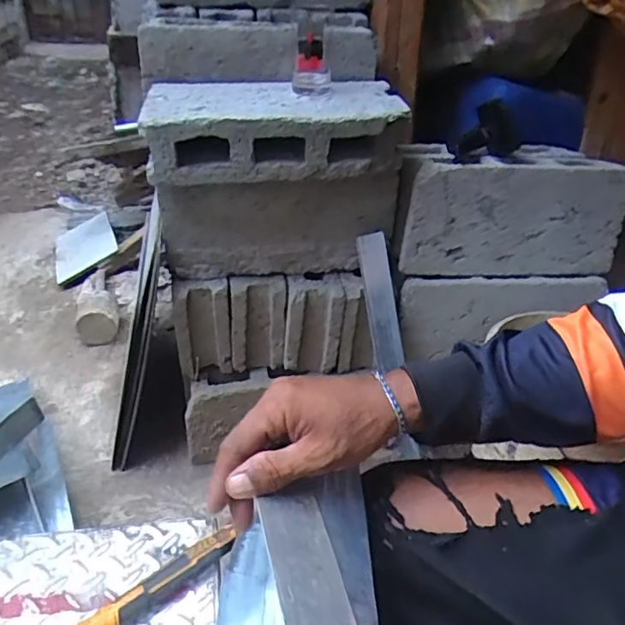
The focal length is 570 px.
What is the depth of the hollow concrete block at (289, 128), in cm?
91.5
